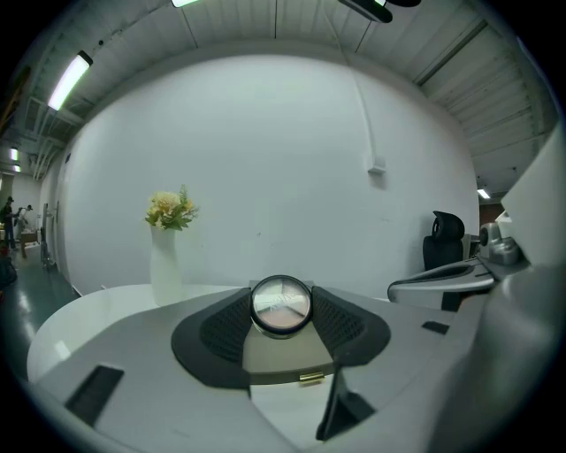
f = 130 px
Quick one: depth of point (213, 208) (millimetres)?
I'd estimate 506 millimetres.

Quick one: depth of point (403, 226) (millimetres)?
I'd estimate 553 millimetres.

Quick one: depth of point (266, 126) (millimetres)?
I'd estimate 517 millimetres.

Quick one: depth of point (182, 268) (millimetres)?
I'd estimate 496 millimetres.

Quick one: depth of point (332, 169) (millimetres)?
I'd estimate 531 millimetres.

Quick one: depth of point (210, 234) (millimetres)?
I'd estimate 505 millimetres.

